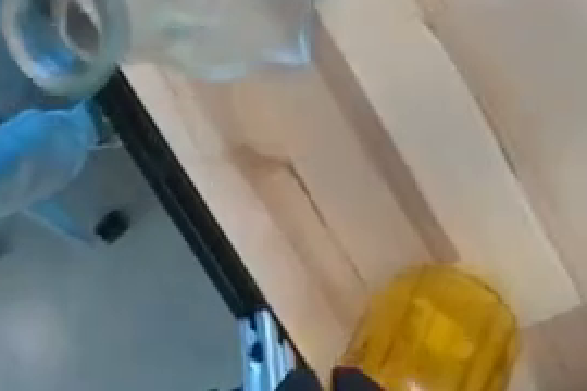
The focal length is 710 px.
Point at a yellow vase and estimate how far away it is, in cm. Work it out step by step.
Location: (431, 346)
Opposite edges: (377, 299), (506, 385)
Span in the image = sqrt((506 - 377)^2 + (385 - 299)^2) = 155 px
True span ≈ 6.1 cm
Distance = focal length * true span / span in the image = 710 * 6.1 / 155 = 27.9 cm
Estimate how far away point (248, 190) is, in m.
0.327
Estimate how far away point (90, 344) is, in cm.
161.4
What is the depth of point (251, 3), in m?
0.270
